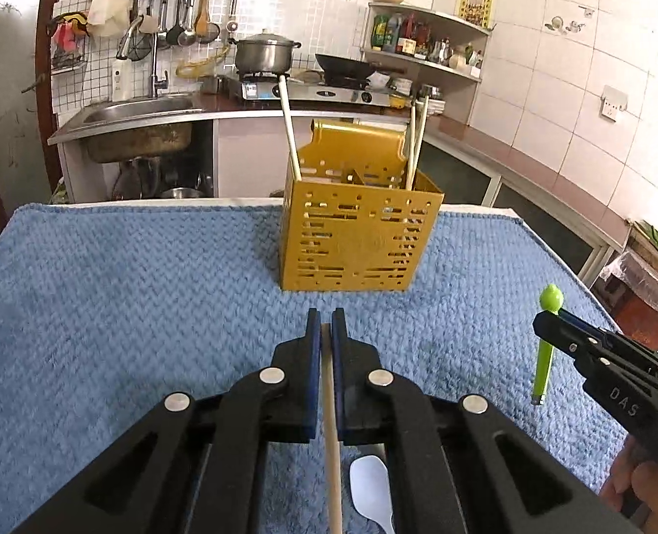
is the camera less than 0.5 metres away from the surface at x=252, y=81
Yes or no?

No

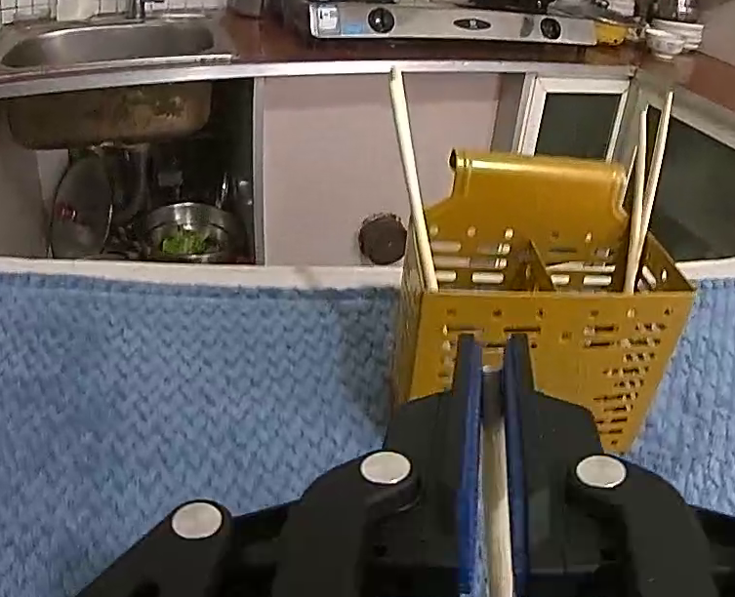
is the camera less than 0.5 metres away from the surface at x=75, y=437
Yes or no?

Yes

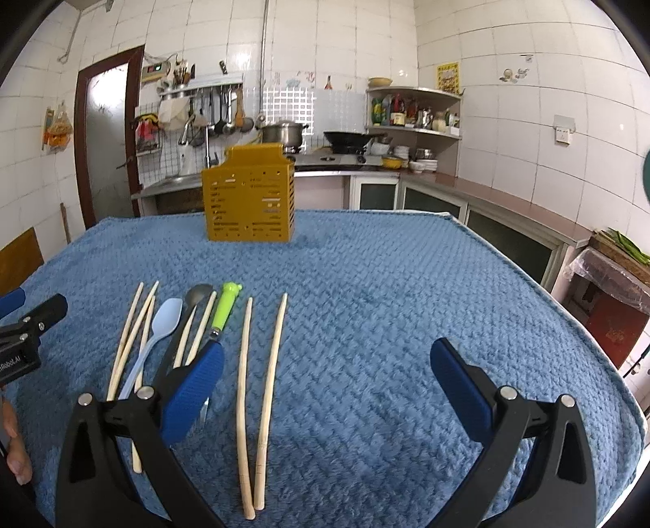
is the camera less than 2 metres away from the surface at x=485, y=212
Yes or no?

Yes

